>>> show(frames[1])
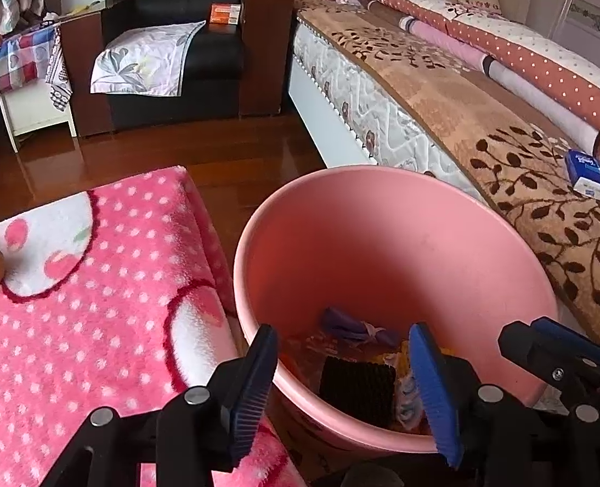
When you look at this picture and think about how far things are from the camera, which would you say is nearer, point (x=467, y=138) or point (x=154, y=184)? Point (x=154, y=184)
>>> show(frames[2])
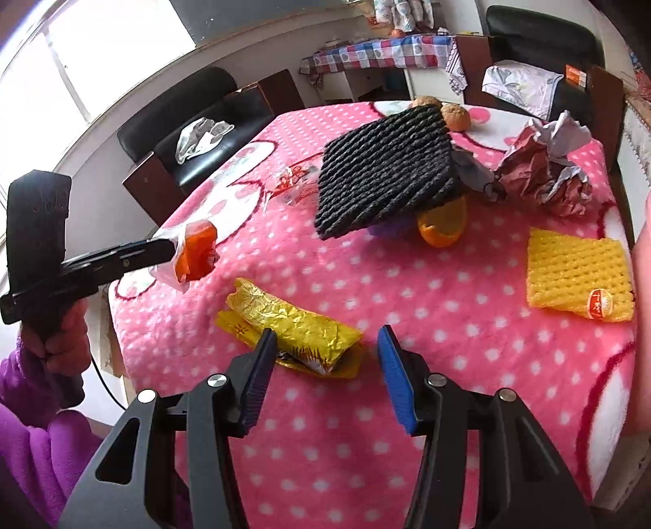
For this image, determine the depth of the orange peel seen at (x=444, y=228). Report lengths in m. About 0.14 m
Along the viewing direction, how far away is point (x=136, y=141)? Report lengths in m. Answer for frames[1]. About 1.33 m
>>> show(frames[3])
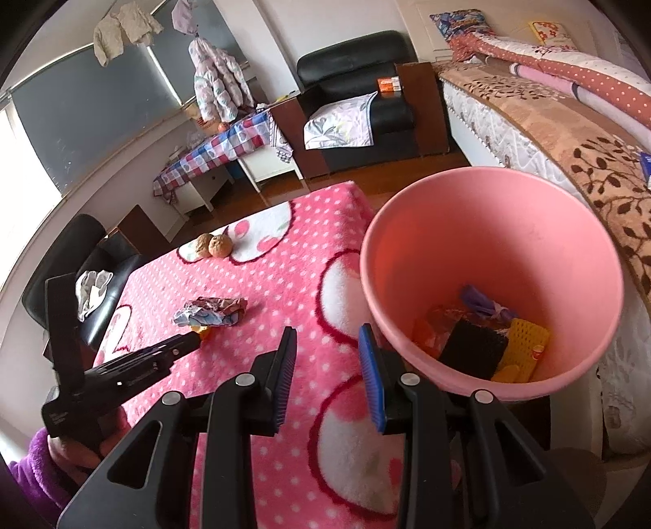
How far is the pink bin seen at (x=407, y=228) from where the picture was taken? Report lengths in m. About 0.24 m
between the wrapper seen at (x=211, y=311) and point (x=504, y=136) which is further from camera Point (x=504, y=136)
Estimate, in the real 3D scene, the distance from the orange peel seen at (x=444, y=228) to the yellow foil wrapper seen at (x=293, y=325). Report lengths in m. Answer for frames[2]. About 0.10 m
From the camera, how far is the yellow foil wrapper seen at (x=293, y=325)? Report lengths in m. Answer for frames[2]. About 0.13 m
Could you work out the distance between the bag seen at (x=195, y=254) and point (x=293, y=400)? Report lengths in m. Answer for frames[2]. About 0.12 m
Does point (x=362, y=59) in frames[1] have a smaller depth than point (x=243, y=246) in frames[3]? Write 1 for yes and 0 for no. 0
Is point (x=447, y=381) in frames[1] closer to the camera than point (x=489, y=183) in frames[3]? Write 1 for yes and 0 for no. 1
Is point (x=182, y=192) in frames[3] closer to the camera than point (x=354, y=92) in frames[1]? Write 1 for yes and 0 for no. 0
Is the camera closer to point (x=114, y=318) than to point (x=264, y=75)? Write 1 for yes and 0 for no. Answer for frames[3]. 1
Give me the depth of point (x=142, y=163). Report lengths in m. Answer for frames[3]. About 1.62 m
